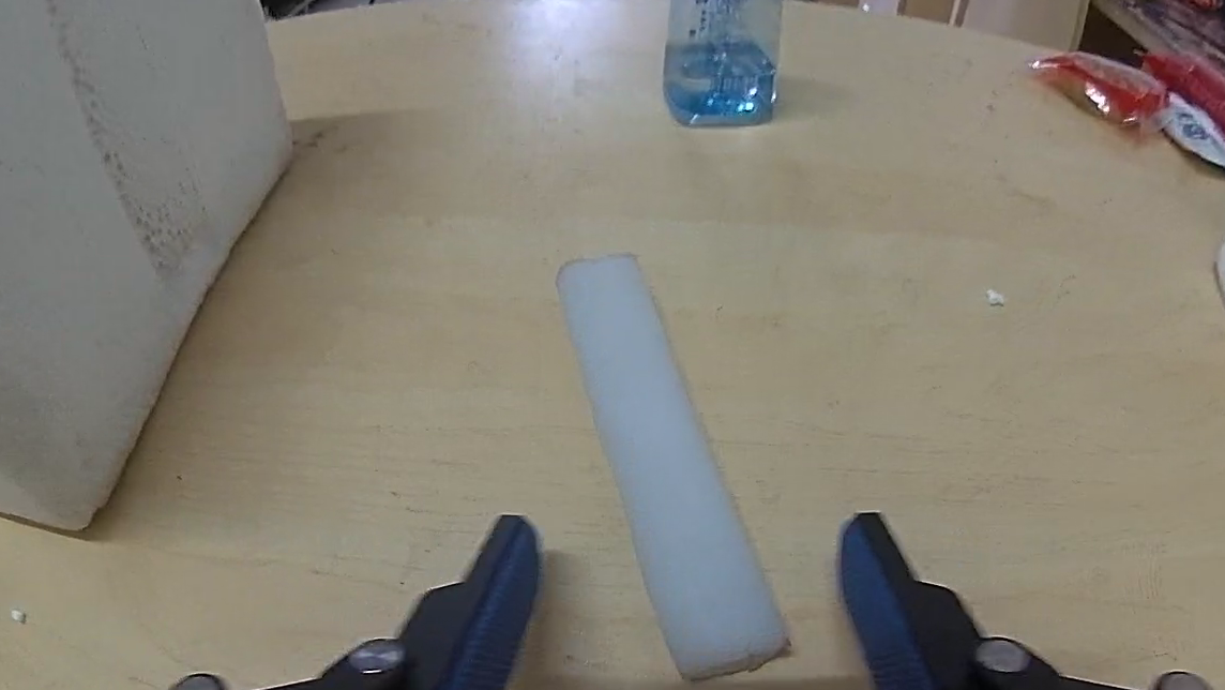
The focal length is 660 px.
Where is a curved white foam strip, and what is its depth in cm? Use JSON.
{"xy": [709, 589], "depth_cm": 12.2}
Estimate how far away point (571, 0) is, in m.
0.339
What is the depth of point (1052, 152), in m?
0.265
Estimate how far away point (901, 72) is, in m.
0.300
